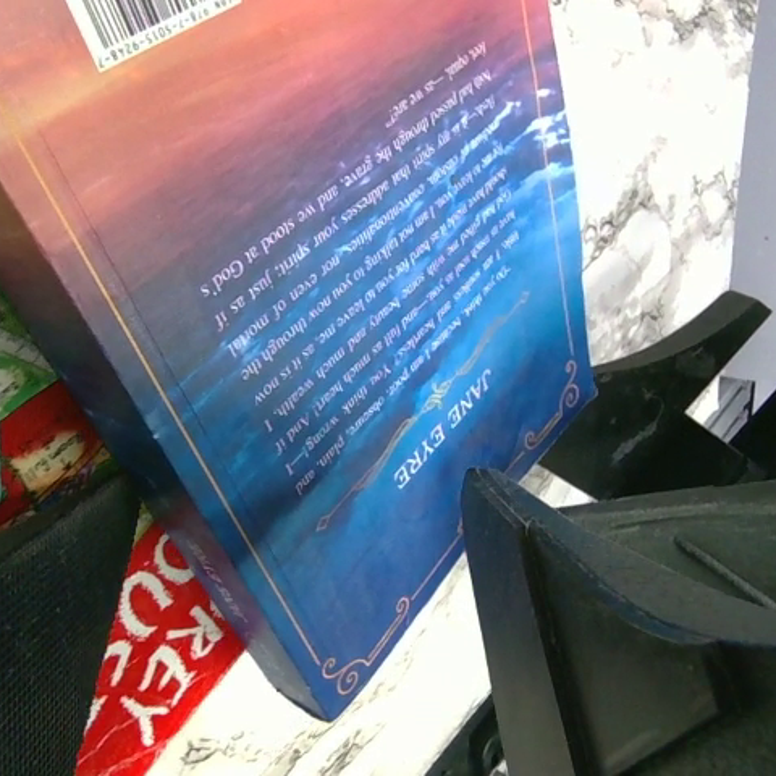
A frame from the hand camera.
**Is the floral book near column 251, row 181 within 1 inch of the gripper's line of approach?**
nope

